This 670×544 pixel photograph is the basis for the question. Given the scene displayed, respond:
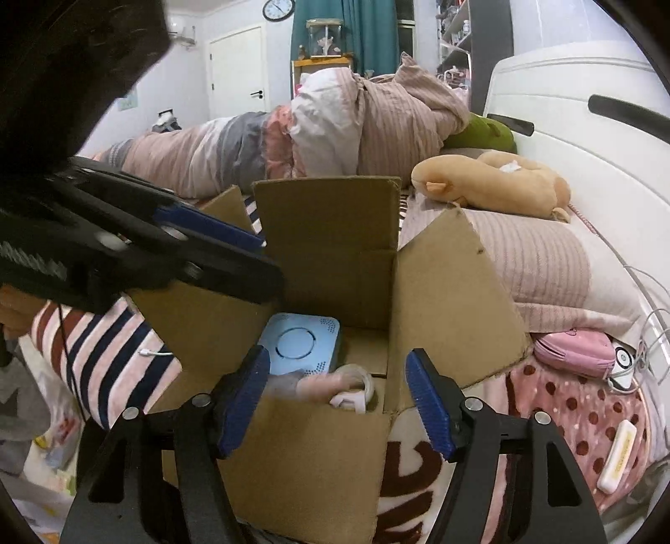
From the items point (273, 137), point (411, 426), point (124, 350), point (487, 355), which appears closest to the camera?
point (487, 355)

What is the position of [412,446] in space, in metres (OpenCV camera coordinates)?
(0.067, 0.138, 0.183)

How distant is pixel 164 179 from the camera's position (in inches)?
24.24

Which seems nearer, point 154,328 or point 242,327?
point 154,328

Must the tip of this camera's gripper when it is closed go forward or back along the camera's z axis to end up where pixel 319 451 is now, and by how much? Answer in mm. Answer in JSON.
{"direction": "back", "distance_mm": 32}

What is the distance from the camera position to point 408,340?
14.1cm

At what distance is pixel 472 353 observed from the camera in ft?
0.326

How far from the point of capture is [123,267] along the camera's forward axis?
0.048 m

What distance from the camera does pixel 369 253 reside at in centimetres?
23.4

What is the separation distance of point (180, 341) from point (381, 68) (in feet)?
9.745

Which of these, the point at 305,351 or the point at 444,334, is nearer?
the point at 444,334

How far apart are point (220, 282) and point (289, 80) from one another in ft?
10.780

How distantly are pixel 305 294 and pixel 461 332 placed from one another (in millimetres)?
194

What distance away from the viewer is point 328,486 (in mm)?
83

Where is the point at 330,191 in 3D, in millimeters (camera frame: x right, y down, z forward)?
(-3, -78, 204)

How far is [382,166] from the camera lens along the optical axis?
1.896ft

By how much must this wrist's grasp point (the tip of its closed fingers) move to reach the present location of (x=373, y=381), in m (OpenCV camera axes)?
(0.037, 0.055, 0.105)

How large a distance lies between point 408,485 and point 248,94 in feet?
11.889

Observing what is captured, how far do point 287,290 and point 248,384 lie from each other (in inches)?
8.08

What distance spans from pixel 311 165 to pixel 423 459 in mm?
619

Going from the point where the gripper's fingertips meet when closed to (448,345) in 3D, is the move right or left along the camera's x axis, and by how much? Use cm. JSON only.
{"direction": "right", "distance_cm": 5.4}

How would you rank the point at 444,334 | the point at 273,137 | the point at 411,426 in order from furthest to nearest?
the point at 273,137 → the point at 411,426 → the point at 444,334

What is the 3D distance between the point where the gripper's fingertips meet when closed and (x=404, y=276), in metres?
0.088

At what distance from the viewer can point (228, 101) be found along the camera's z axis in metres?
2.528

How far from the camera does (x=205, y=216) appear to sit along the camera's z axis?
12.0 cm

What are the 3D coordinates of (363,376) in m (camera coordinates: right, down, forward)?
(0.027, 0.085, 0.231)

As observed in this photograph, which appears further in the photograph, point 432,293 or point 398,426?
point 398,426
